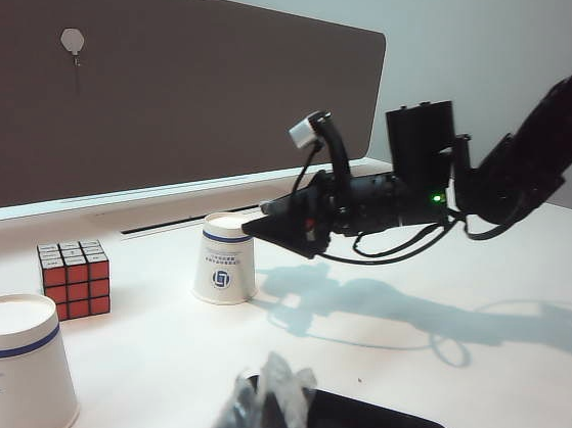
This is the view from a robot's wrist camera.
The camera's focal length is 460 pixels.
[request] Given the point at [240, 335] and the point at [437, 50], return the one farther from the camera.
Options: the point at [240, 335] | the point at [437, 50]
[reply] the point at [437, 50]
[request] Quick one: the point at [208, 51] or the point at [493, 86], which is farther out from the camera?
Options: the point at [208, 51] | the point at [493, 86]
[reply] the point at [493, 86]
[request] Give me the depth of the point at [136, 139].
Options: 77 centimetres | 127 centimetres
[reply] 77 centimetres
[request] Checking: how far is the point at [223, 201] from my camera right now?
Options: 85 centimetres | 143 centimetres
[reply] 85 centimetres
[request] Please tell me the depth of the point at [446, 240] as seen from the camera.
Options: 36 centimetres | 77 centimetres | 17 centimetres
[reply] 77 centimetres
[request] What's the 3D distance the point at [223, 201] to the point at [437, 50]?
Options: 41 centimetres | 86 centimetres
[reply] 86 centimetres
